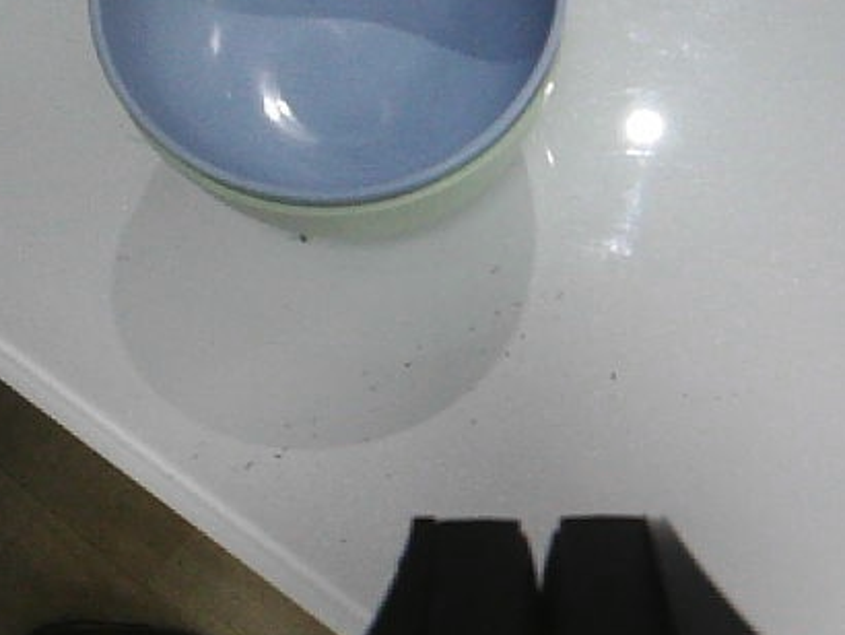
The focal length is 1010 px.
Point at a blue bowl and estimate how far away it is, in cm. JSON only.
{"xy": [328, 23], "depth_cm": 34.5}
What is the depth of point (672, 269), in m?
0.337
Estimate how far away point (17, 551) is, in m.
1.066
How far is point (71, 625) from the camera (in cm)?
103.9
